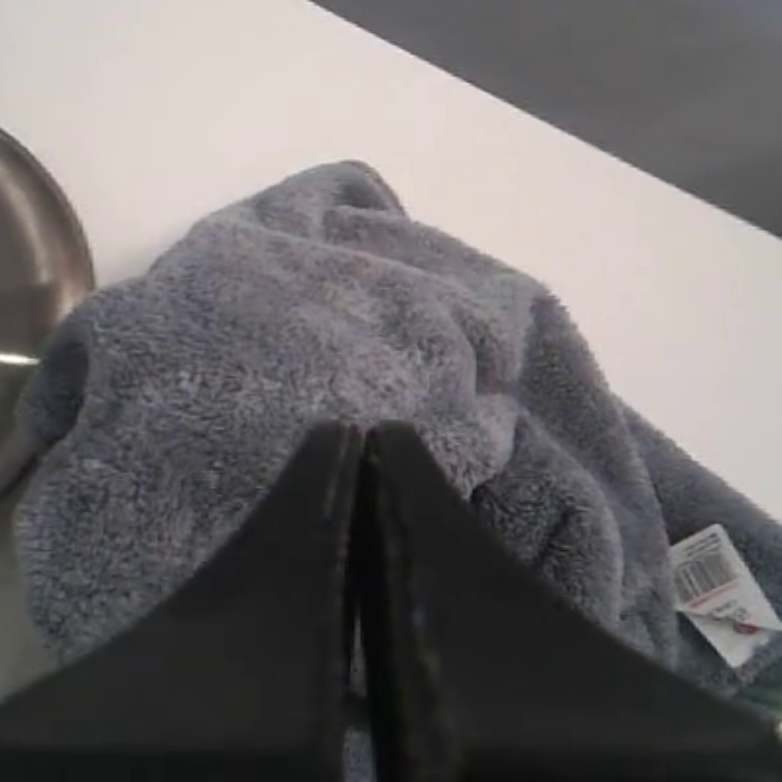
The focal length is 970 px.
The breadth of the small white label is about 2.8 cm.
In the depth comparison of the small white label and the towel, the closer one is the towel.
